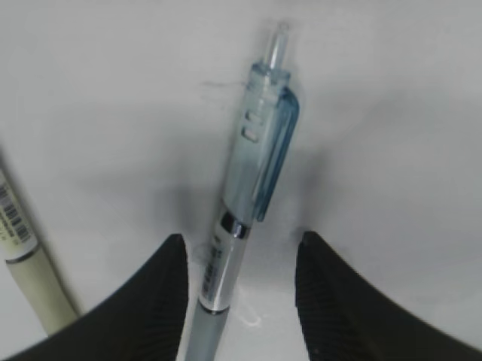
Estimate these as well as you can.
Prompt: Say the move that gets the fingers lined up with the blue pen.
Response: Translate 0.003 m to the right and 0.024 m up.

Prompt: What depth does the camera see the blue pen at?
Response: Roughly 0.109 m from the viewpoint.

